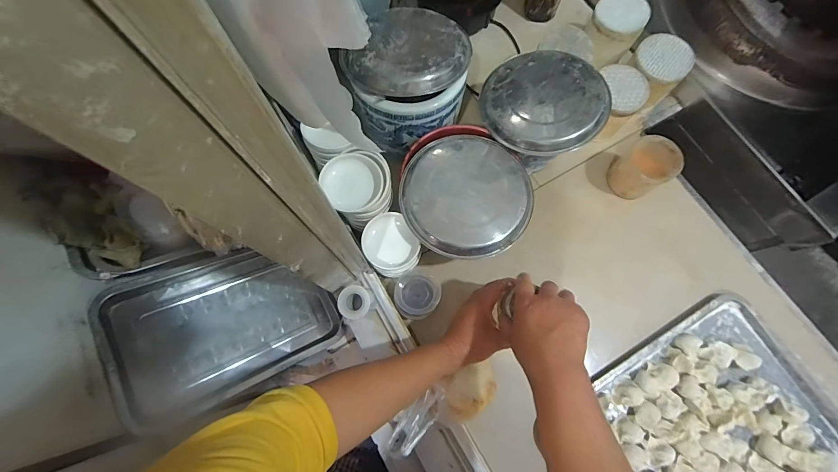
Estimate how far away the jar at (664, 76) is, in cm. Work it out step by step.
Edges: (650, 34), (649, 110)
Real size: about 14.4 cm
Size in pixels = sqrt((650 - 649)^2 + (110 - 34)^2) = 76 px
Focal length: about 350 px
Distance from the camera = focal length * real size / size in pixels = 350 * 14.4 / 76 = 66.3 cm
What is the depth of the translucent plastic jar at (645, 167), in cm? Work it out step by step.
Edges: (607, 186), (677, 146)
Real size: about 14.7 cm
Size in pixels = sqrt((677 - 607)^2 + (186 - 146)^2) = 81 px
Distance from the camera = focal length * real size / size in pixels = 350 * 14.7 / 81 = 63.5 cm
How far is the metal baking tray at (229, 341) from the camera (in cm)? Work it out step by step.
Edges: (105, 378), (328, 292)
Real size: about 36.5 cm
Size in pixels = sqrt((328 - 105)^2 + (378 - 292)^2) = 239 px
Distance from the camera = focal length * real size / size in pixels = 350 * 36.5 / 239 = 53.5 cm
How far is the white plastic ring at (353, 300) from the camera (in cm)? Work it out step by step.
Edges: (353, 284), (353, 320)
Real size: about 5.4 cm
Size in pixels = 320 - 284 = 36 px
Distance from the camera = focal length * real size / size in pixels = 350 * 5.4 / 36 = 52.5 cm
